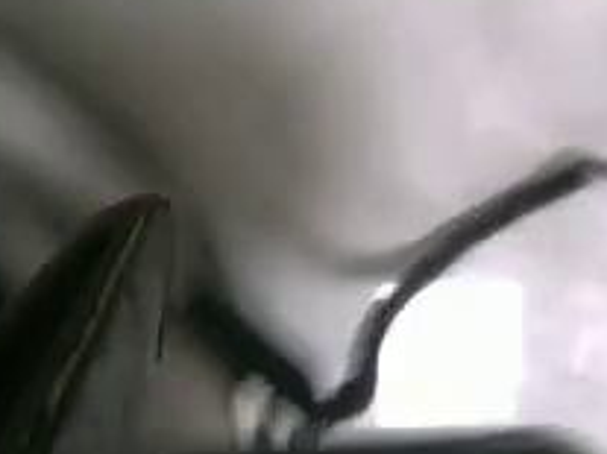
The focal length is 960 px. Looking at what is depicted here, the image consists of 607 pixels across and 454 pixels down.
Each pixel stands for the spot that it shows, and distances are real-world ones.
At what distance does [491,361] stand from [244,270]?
0.213m

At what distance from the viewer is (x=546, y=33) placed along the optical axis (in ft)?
2.374

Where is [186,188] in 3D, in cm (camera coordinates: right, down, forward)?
(-8.5, -2.8, 75.3)

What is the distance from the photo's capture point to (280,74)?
740 mm

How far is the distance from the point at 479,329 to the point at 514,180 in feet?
0.413

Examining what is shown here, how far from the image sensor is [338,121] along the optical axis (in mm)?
746

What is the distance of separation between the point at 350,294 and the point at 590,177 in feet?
0.703

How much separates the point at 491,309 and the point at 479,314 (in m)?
0.011

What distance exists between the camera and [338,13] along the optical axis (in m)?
0.727

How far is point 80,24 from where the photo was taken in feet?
2.410

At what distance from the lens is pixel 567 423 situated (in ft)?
2.580

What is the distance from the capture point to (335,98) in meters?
0.742

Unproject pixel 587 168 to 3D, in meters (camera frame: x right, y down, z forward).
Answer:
(0.226, -0.047, 0.739)

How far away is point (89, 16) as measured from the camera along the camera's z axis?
0.733 meters

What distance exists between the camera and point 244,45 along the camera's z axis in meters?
0.736

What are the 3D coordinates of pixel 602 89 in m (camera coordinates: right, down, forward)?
(0.234, -0.109, 0.728)
